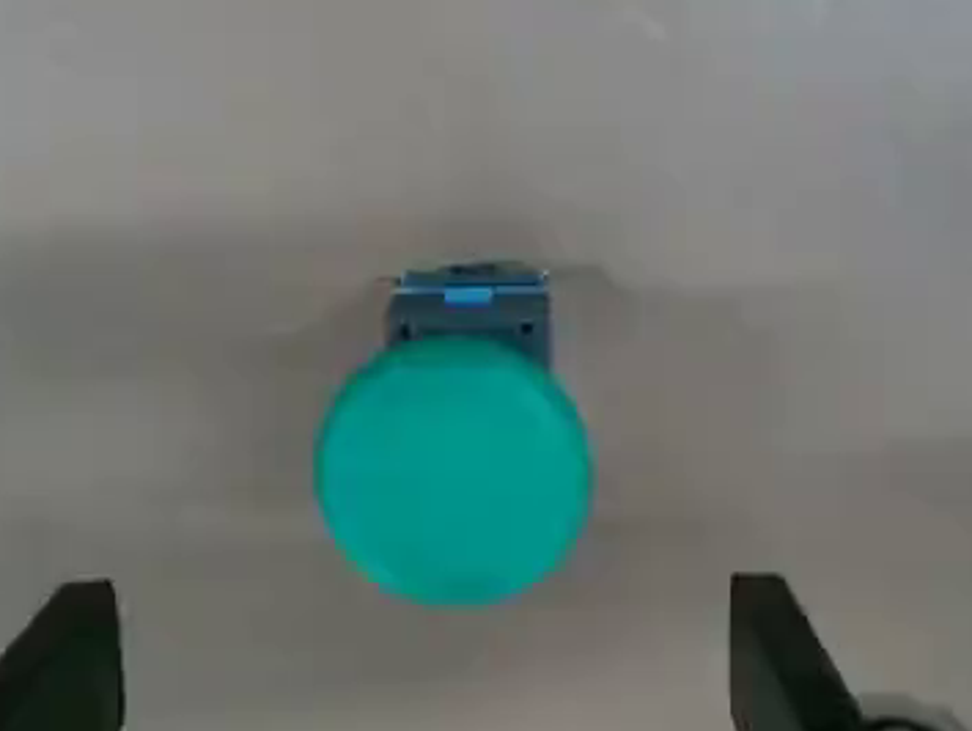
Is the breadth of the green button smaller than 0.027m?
No
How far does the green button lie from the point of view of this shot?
About 0.148m from the camera.
